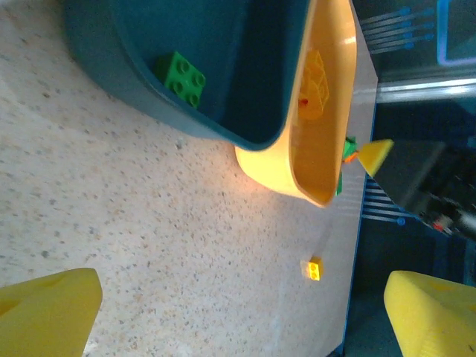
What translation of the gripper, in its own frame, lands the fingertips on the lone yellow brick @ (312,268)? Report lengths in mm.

Right by 117mm, then down by 279mm, then forward by 293mm.

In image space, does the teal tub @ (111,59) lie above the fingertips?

Yep.

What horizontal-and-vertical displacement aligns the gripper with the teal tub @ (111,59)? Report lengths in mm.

Left by 59mm, then up by 61mm.

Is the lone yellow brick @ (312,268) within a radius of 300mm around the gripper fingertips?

Nope.

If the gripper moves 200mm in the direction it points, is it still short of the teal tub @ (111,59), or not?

Nope.

